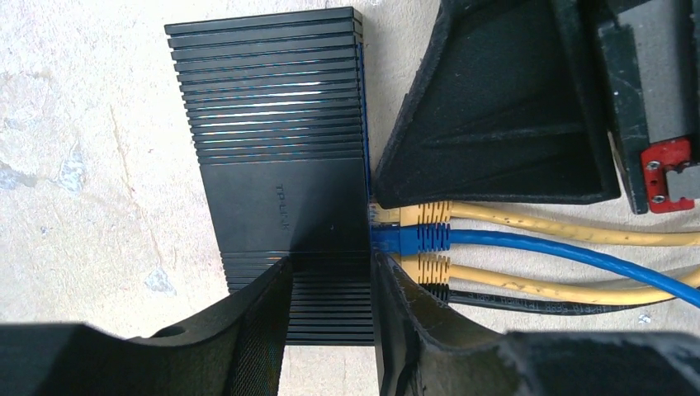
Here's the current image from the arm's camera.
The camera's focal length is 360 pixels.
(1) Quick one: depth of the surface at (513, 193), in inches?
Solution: 4.3 in
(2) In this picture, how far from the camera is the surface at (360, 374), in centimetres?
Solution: 20.7 cm
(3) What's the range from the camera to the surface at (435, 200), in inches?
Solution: 5.2 in
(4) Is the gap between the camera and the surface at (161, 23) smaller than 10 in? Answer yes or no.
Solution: Yes
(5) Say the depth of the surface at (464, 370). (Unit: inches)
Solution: 1.6 in
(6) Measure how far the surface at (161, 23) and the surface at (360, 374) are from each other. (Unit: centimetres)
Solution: 20.3 cm
